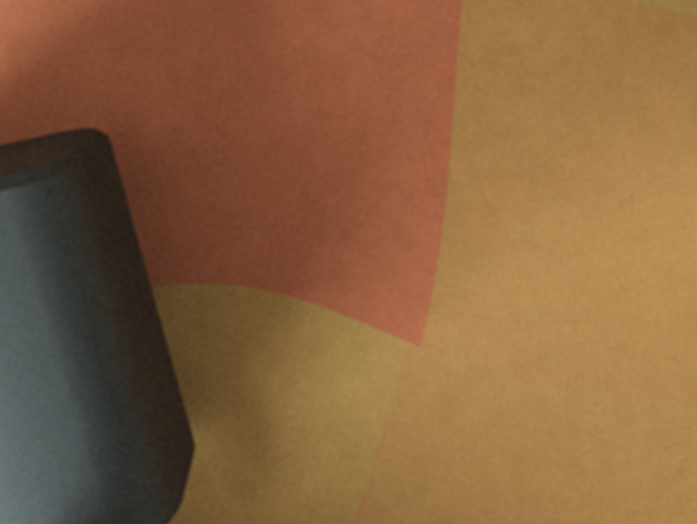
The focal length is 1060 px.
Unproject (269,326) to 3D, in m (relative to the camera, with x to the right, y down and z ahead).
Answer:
(-0.010, 0.009, 0.140)

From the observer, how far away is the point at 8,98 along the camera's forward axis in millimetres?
130

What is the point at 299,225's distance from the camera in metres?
0.136

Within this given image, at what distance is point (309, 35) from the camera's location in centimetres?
12.9

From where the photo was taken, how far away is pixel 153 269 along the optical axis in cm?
13.7

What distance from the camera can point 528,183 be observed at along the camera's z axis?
0.444 feet

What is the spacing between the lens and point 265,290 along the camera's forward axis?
5.46 inches

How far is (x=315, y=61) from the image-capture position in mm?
130

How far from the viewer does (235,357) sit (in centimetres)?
14.1

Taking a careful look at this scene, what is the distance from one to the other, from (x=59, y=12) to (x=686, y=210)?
0.270ft

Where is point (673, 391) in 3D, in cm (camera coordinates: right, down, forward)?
(4.4, 1.8, 14.4)
